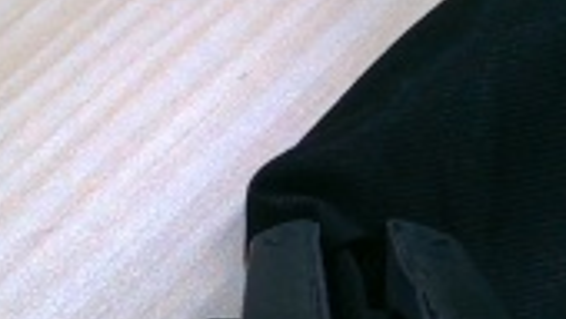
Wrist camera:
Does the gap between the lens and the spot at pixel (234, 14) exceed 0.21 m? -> No.
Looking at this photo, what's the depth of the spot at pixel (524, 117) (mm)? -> About 97 mm from the camera.
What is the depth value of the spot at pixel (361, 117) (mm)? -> About 98 mm.
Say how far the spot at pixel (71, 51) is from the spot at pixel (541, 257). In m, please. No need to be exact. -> About 0.10 m.
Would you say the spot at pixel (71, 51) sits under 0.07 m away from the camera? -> No.
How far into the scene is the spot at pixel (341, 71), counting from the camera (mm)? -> I'd say 138 mm.
